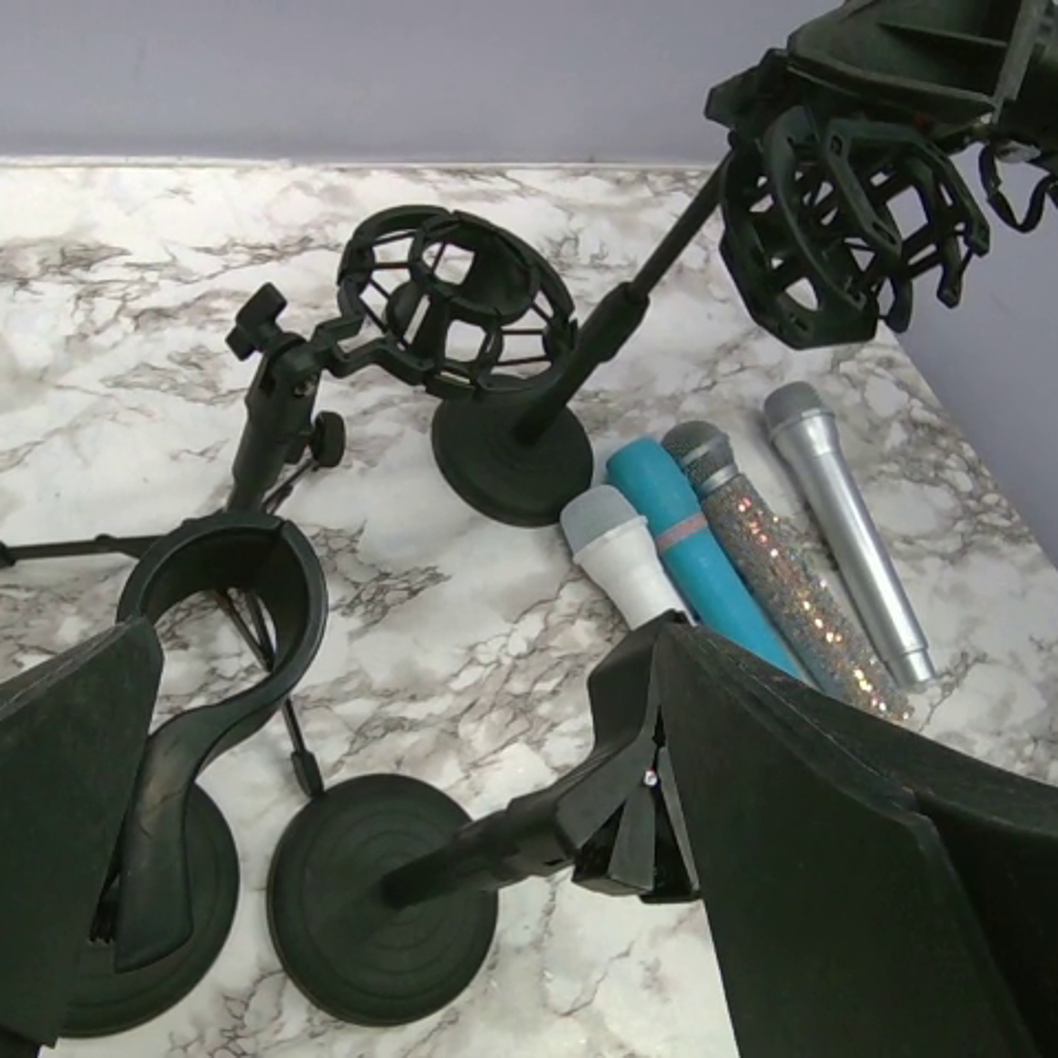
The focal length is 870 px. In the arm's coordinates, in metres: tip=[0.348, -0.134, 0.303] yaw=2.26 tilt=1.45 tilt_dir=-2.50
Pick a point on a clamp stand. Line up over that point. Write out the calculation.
Clamp stand: pixel (382, 887)
Spot straight below the gripper: (197, 903)
Offset right in the picture ≈ 0.079 m
Offset up in the picture ≈ 0.010 m
Picture right, in the arm's axes = (cos(yaw), sin(yaw)) = (cos(2.26), sin(2.26)) = (-0.636, 0.772)
Picture up, in the arm's axes = (-sin(yaw), cos(yaw)) = (-0.772, -0.636)
Move = offset right · picture right + offset up · picture up = 0.079 · (-0.636, 0.772) + 0.010 · (-0.772, -0.636) = (-0.058, 0.055) m
New position = tip + move = (0.348, -0.134) + (-0.058, 0.055) = (0.290, -0.079) m
Length of the move = √((-0.058)² + 0.055²) = 0.080 m
Lined up to begin with (within 0.02 m)? 0.080 ≥ 0.02, so no
